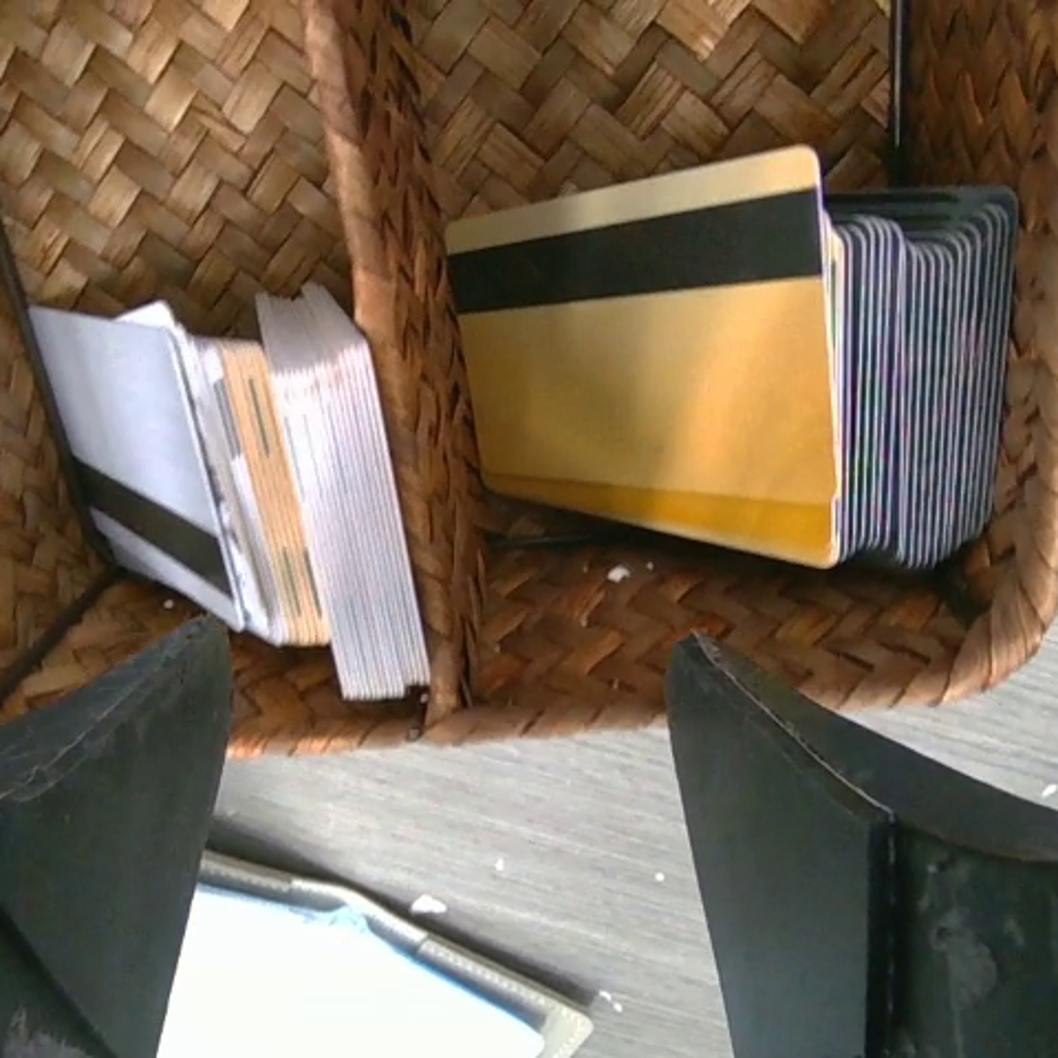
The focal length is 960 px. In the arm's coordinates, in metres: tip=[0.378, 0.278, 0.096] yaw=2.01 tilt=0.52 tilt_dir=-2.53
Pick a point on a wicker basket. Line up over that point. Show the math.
Wicker basket: pixel (236, 144)
Spot straight below the gripper: (449, 628)
Offset right in the picture ≈ -0.052 m
Offset up in the picture ≈ 0.073 m
Picture right, in the arm's axes = (cos(yaw), sin(yaw)) = (cos(2.01), sin(2.01)) = (-0.425, 0.905)
Picture up, in the arm's axes = (-sin(yaw), cos(yaw)) = (-0.905, -0.425)
Move = offset right × picture right + offset up × picture up = -0.052 × (-0.425, 0.905) + 0.073 × (-0.905, -0.425) = (-0.044, -0.078) m
Goal = tip + move = (0.378, 0.278) + (-0.044, -0.078) = (0.334, 0.200) m
Distance to move = √((-0.044)² + (-0.078)²) = 0.090 m
Lined up before the move (within 0.02 m)? 0.090 ≥ 0.02, so no
